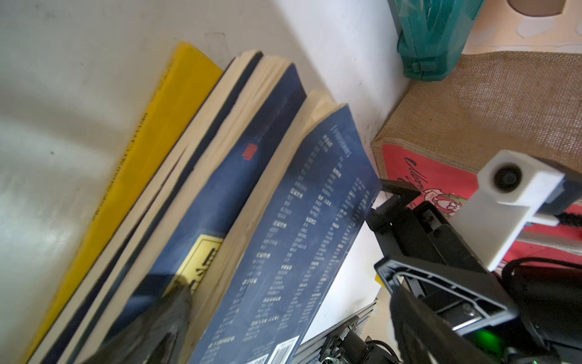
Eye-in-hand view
tcp to the yellow book near (x=151, y=132) along the approach axis, how far
Give it in centimeters. Tell me briefly.
=> Still 4.0 centimetres.
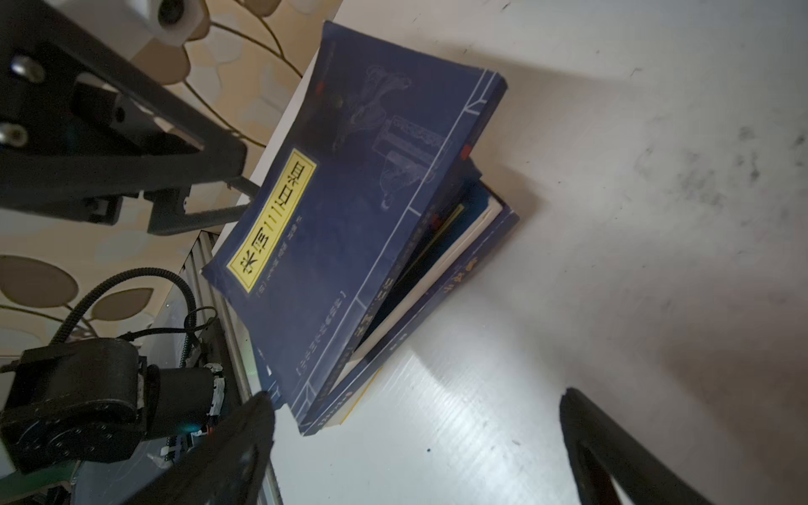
tcp to the top navy book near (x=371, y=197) along the approach axis, how far
Give it in centimeters. Tell me briefly.
=> Still 8.4 centimetres.
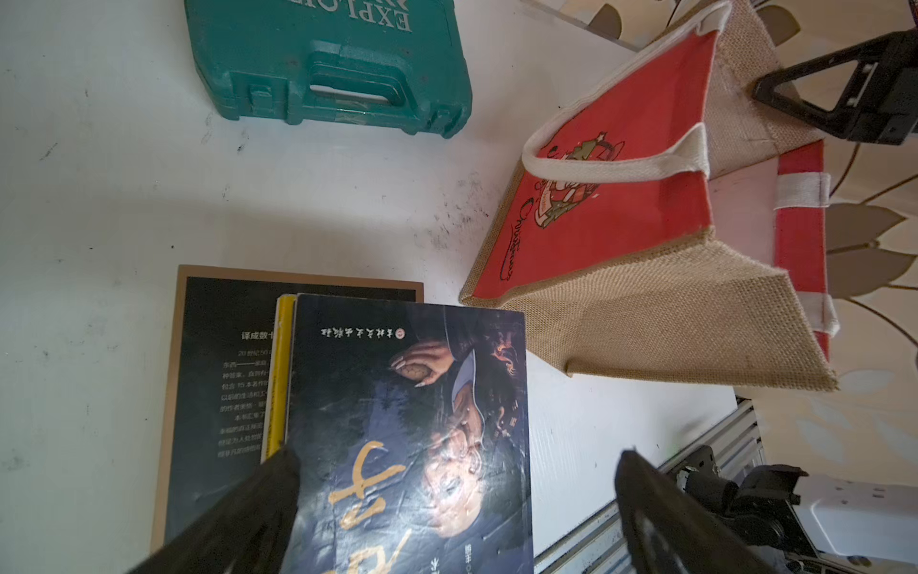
tcp to the canvas bag near (x=606, y=219) along the approach axis, how far
Give it in centimeters. Tell me briefly.
=> Still 15.9 centimetres.
